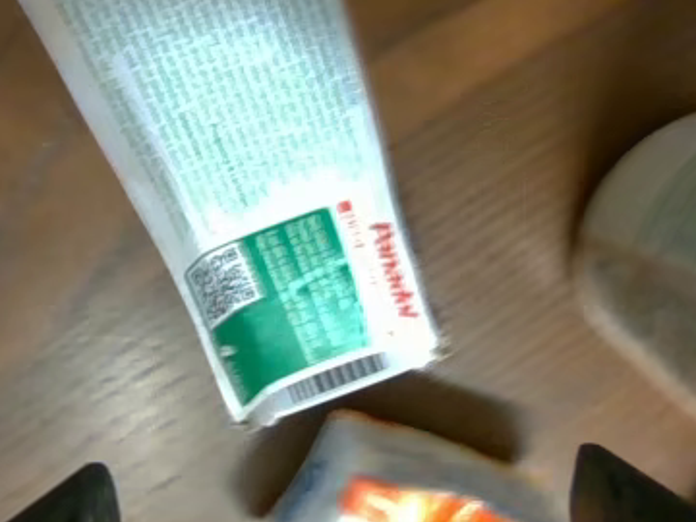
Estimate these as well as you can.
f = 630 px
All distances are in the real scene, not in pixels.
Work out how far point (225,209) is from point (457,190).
5.6 cm.
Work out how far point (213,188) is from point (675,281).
10.0 cm.
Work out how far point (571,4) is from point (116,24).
9.8 cm.
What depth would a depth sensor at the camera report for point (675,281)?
13.0 cm.
